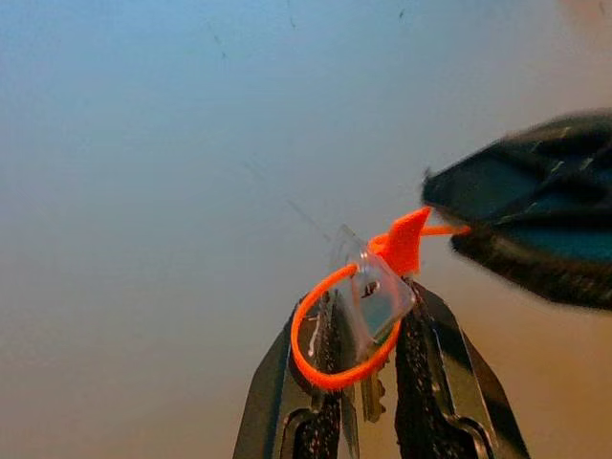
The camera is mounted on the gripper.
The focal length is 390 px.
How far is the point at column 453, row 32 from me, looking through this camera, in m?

0.204 meters

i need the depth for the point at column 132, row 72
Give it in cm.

17.2 centimeters

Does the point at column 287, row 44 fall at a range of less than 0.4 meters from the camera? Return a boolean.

True

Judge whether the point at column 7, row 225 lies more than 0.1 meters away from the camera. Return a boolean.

True

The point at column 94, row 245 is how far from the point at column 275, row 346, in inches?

5.8 inches

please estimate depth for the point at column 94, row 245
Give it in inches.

7.5 inches

